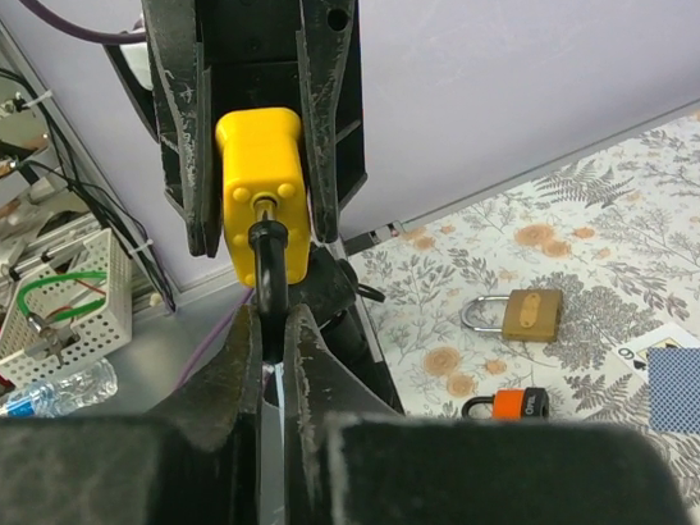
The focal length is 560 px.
Looking at this picture, how long is the brass padlock at pixel <534, 305>, in cm?

10.4

Who's closer to the camera, the brass padlock at pixel <534, 305> or the blue card at pixel <696, 375>?

blue card

